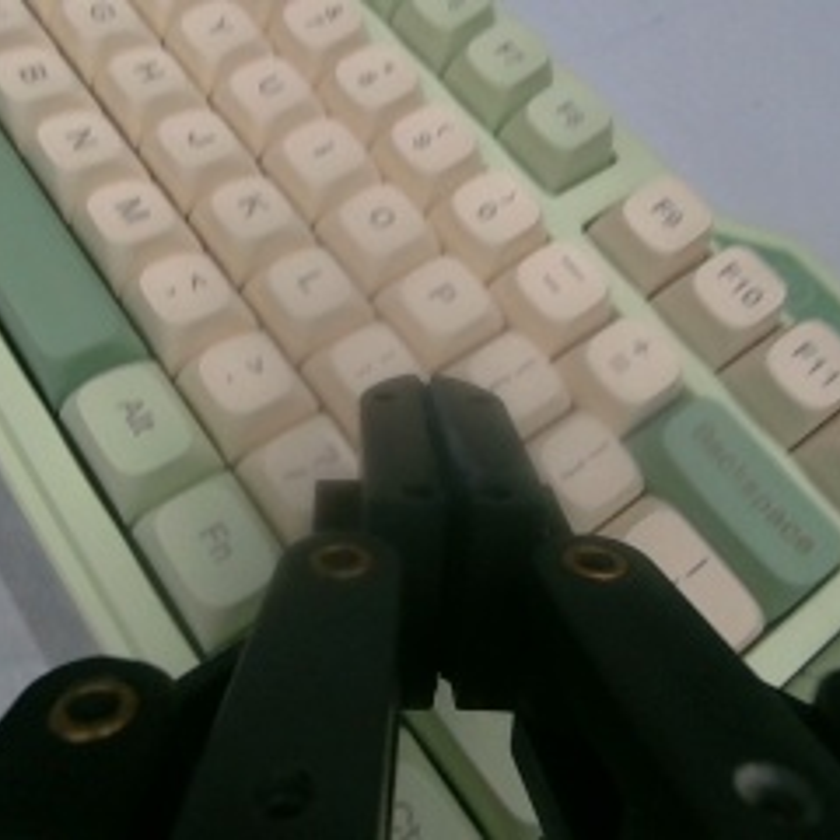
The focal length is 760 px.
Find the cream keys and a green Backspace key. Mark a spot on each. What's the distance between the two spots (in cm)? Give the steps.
Cream keys: at (376, 376), depth ≈ 12.6 cm
Green Backspace key: at (743, 502), depth ≈ 12.2 cm
Offset across the image ≈ 6.3 cm
Depth offset = 12.6 − 12.2 = 0.4 cm
Straight-line distance = √(offset across the image² + depth offset²) = √(6.3² + 0.4²) = 6.3 cm
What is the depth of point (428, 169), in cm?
14.3
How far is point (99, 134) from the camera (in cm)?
14.0
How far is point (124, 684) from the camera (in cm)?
6.2
